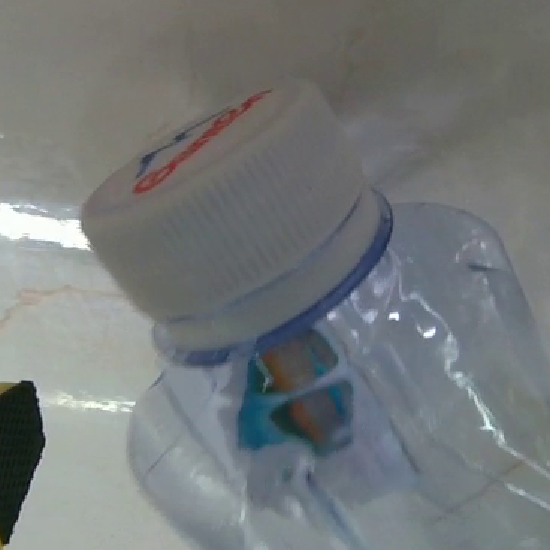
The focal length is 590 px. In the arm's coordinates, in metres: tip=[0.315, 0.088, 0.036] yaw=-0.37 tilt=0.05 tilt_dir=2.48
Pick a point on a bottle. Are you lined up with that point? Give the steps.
Bottle: at (393, 393)
Going straight down, the gripper lands at: (323, 335)
Offset right in the image ~ 0.013 m
Offset up in the image ~ -0.006 m
Image right, in the arm's axes = (cos(yaw), sin(yaw)) = (cos(-0.37), sin(-0.37)) = (0.932, -0.362)
Image up, in the arm's axes = (-sin(yaw), cos(yaw)) = (0.362, 0.932)
Move = offset right * image right + offset up * image up = 0.013 * (0.932, -0.362) + (-0.006) * (0.362, 0.932) = (0.010, -0.010) m
Goal = tip + move = (0.315, 0.088) + (0.010, -0.010) = (0.325, 0.078) m
Distance to move = sqrt(0.010**2 + (-0.010)**2) = 0.014 m
Lined up (within 0.02 m)? 0.014 < 0.02, so yes
